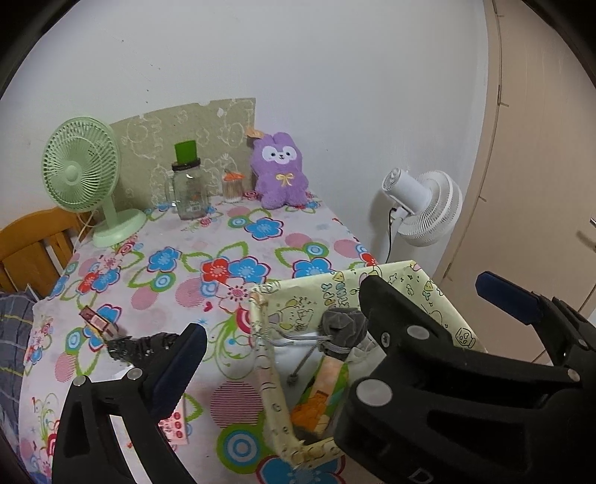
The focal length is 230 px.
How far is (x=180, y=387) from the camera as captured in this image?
0.077 metres

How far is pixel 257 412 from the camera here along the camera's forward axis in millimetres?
199

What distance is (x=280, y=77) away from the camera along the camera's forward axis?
1.567 feet

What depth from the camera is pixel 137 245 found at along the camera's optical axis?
41.8 centimetres

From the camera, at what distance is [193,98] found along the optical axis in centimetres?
44.1

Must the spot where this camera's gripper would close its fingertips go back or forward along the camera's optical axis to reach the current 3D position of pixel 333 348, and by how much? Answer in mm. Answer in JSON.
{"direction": "forward", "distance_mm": 96}

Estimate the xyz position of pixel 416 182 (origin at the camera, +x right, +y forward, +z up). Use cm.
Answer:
(37.4, 64.2, 25.2)

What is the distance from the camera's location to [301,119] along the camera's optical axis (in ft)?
1.892

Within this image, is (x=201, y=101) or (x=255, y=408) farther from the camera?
(x=201, y=101)

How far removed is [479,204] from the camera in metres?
0.866

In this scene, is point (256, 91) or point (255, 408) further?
point (256, 91)

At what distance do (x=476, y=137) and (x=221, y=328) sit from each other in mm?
1323

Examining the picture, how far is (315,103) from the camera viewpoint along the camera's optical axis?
1.823ft

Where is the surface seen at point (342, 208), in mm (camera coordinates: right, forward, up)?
(151, 813, 188)

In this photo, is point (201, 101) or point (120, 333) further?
point (201, 101)

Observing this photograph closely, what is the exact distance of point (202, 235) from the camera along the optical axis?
456 mm

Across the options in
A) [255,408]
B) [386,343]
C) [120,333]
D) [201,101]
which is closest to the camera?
[386,343]

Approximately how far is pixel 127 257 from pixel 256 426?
16.33 inches

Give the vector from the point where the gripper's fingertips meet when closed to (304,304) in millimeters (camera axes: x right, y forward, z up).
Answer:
(4, 103, -11)

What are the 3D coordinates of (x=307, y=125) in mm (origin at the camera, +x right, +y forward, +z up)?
(20, 594, 397)

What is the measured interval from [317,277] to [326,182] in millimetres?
581

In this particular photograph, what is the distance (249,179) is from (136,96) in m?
0.438

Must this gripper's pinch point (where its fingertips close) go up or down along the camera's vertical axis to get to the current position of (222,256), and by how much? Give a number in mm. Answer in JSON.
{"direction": "up", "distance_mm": 42}

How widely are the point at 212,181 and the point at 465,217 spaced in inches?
46.56

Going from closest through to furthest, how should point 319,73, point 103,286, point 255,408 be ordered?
point 255,408, point 103,286, point 319,73

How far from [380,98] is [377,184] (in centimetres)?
32.8

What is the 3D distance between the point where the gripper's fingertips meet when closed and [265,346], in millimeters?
51
